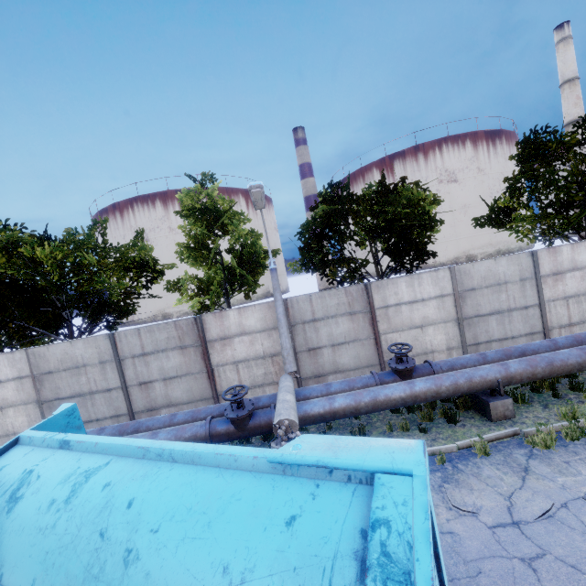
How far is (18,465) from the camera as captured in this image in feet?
12.6

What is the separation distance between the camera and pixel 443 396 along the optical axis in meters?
7.09

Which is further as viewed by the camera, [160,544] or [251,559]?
[160,544]

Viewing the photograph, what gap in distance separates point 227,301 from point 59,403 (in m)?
8.33

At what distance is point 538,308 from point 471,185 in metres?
75.0

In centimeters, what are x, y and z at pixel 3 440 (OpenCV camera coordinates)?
(-983, 502, 994)

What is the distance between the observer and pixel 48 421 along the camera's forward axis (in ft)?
15.9

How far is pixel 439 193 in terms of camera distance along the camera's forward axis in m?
72.1

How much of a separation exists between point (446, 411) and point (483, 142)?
85.7 meters

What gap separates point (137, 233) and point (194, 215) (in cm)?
324

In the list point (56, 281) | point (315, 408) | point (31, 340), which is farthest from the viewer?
point (31, 340)

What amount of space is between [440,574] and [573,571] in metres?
3.43

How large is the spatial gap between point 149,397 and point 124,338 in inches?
85.8

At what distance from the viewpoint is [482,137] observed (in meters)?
70.8

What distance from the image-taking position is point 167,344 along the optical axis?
9.77 meters

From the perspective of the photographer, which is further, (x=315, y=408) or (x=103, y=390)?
(x=103, y=390)

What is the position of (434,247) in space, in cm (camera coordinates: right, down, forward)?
(3546, -1136, 7344)

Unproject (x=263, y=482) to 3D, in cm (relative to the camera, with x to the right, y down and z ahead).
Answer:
(-26, 164, 253)

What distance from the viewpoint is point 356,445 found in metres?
2.53

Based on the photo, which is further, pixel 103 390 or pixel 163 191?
pixel 163 191

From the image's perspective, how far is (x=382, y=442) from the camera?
8.17 ft

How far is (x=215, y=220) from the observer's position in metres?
15.4

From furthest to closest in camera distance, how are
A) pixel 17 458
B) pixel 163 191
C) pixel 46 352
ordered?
pixel 163 191 > pixel 46 352 > pixel 17 458
